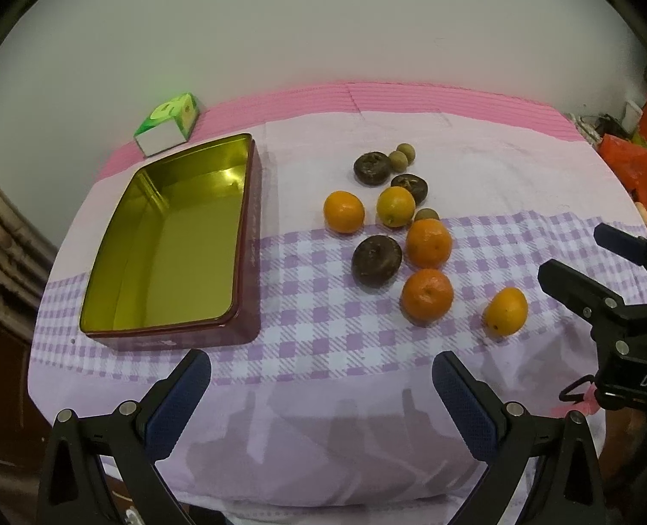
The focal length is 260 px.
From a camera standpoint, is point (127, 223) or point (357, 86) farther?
point (357, 86)

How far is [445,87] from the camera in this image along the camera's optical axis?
17.35 inches

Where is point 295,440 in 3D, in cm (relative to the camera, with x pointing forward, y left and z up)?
(15.2, 2.0, -12.3)

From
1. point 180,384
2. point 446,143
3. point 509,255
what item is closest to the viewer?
point 180,384

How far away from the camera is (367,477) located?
13.2cm

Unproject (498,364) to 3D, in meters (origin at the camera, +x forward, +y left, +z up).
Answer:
(0.166, -0.142, -0.080)

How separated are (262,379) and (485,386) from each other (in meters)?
0.154

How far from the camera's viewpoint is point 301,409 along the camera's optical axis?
0.538 ft

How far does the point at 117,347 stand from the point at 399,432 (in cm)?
25.4

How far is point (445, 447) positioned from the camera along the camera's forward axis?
13.8cm

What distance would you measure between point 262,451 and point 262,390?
47mm

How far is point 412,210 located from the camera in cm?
22.7

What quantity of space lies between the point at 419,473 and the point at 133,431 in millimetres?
176

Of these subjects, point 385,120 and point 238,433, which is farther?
point 385,120

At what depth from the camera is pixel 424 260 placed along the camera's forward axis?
201mm

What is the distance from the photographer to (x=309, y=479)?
5.31 inches

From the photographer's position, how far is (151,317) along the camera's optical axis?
212 mm

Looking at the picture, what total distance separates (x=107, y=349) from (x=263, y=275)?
19.3 centimetres

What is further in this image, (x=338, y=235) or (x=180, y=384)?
(x=338, y=235)

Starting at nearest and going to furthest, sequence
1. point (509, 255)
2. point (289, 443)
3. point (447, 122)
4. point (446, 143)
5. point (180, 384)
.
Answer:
1. point (180, 384)
2. point (289, 443)
3. point (509, 255)
4. point (446, 143)
5. point (447, 122)

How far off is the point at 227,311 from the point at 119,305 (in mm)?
174

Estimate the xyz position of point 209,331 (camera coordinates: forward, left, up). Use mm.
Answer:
(163, 77, -46)

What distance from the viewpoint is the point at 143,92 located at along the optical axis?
1.241 ft
